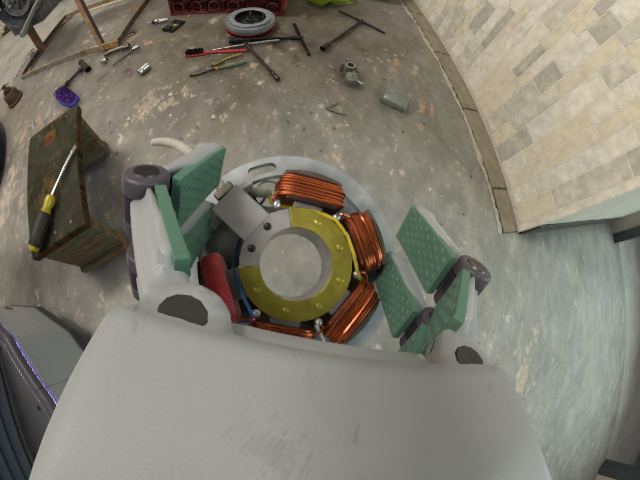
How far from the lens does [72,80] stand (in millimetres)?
516

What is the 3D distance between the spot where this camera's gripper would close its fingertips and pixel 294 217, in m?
0.009

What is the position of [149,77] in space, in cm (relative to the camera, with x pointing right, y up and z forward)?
(-49.3, 47.0, 56.7)

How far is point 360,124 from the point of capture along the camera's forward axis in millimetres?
644

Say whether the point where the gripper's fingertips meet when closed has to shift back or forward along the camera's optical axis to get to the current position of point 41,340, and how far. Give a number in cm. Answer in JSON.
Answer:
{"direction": "forward", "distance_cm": 11.7}

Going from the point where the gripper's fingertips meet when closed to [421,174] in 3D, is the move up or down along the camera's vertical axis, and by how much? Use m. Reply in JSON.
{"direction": "up", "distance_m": 0.162}

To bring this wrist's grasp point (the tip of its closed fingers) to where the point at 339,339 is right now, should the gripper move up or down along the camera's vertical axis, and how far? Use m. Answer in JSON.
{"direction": "down", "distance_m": 0.056}

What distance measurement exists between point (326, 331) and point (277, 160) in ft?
0.33

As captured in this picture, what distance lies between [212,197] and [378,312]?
11.8 cm

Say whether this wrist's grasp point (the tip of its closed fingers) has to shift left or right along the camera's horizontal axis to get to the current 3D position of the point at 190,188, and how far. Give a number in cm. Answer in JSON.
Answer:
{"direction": "left", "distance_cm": 3.9}

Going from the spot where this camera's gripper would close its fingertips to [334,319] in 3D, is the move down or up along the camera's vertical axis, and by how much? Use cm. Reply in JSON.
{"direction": "down", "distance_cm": 4.5}

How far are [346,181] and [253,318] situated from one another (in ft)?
0.32

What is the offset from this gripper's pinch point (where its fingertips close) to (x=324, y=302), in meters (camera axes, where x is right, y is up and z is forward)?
(0.008, -0.037, 0.002)

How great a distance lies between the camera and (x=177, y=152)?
0.54 m

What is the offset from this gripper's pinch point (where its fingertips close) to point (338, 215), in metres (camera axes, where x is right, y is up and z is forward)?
(0.015, 0.006, 0.005)

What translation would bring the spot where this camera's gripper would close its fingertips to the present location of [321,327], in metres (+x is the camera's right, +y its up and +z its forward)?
(0.006, -0.051, 0.002)

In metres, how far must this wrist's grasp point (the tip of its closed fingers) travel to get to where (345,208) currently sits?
0.04

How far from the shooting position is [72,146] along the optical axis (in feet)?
1.07

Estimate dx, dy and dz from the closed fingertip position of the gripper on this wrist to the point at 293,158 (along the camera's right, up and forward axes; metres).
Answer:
(-0.010, 0.042, 0.026)

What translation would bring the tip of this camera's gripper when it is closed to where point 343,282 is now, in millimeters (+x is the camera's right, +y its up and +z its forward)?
(18, -28, 5)
